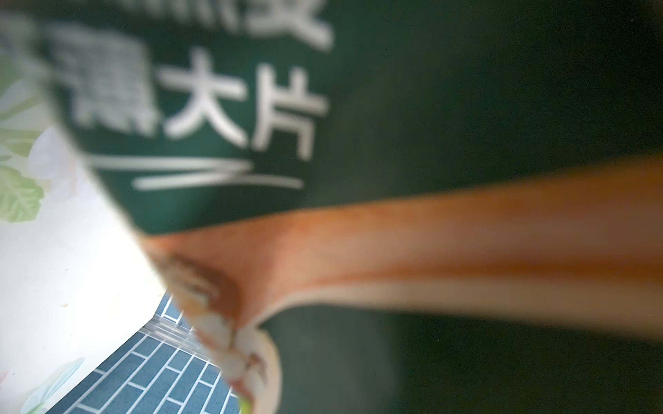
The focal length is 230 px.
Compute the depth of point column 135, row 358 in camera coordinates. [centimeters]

Around 54.8 centimeters.

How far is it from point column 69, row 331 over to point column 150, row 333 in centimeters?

About 32.8 centimeters.

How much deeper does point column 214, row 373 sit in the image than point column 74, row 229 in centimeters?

About 38.3 centimeters.

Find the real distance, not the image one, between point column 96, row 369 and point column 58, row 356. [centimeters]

~24.4 centimeters

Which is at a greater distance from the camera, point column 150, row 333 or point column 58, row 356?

That would be point column 150, row 333.

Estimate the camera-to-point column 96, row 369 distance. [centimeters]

It's 49.1 centimeters away.

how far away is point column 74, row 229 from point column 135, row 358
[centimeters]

That's roughly 48.3 centimeters.

